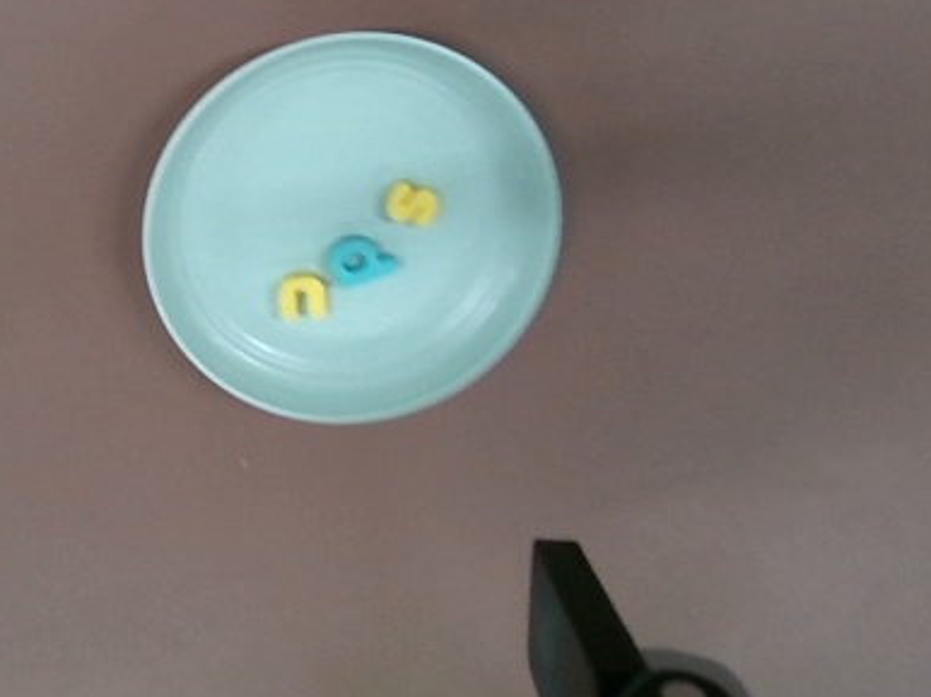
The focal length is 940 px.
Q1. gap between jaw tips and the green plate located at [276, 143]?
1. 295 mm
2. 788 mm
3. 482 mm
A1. 1.

